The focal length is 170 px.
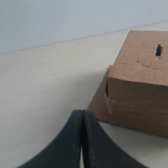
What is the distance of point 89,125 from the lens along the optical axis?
9.4 centimetres

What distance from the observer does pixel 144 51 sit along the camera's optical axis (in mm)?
314

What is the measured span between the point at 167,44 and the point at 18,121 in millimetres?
339

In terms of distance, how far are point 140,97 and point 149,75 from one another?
0.116 feet

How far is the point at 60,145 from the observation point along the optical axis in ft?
0.25

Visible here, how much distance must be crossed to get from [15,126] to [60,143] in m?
0.32

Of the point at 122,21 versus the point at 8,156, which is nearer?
the point at 8,156

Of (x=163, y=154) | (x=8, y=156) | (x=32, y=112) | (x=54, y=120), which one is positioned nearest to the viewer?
(x=163, y=154)

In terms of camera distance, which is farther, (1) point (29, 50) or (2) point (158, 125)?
(1) point (29, 50)

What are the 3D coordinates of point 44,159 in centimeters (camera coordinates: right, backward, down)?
(-1.4, -6.4, 2.7)

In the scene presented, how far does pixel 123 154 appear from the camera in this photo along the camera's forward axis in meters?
0.07

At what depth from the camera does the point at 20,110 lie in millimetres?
398

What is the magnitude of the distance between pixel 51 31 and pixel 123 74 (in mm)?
446

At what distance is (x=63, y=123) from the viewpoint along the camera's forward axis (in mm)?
348

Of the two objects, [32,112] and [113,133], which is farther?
[32,112]

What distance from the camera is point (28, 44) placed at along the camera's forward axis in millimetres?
650

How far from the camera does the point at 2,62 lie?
60.0 centimetres

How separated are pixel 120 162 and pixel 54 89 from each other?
386 mm

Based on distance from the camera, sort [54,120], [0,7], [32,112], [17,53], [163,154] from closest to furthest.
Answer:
[163,154] < [54,120] < [32,112] < [0,7] < [17,53]

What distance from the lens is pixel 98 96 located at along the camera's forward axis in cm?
39.0

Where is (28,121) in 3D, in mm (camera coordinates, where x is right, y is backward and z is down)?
(-117, -367, 78)

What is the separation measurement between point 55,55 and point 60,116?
0.912ft

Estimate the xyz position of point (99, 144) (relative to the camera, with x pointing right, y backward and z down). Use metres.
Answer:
(0.007, -0.077, 0.026)
